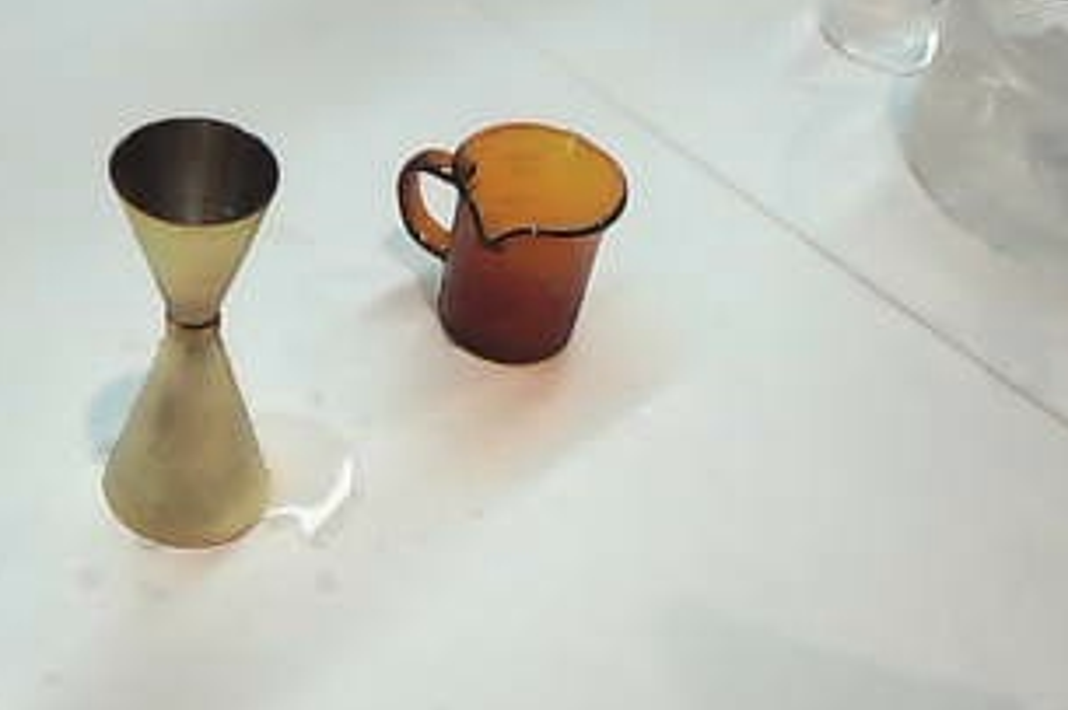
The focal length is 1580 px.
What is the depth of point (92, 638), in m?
0.457
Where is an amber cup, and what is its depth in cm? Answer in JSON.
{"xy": [537, 190], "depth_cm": 53.6}
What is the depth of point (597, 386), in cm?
55.0
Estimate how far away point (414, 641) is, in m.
0.471
